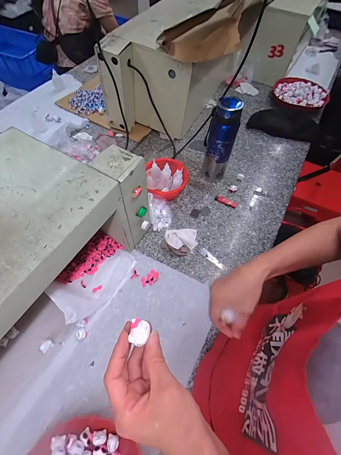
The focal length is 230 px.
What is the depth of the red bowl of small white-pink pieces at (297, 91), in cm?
105.9
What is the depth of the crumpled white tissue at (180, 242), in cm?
68.2
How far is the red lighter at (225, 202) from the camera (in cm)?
77.0
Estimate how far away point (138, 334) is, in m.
0.243
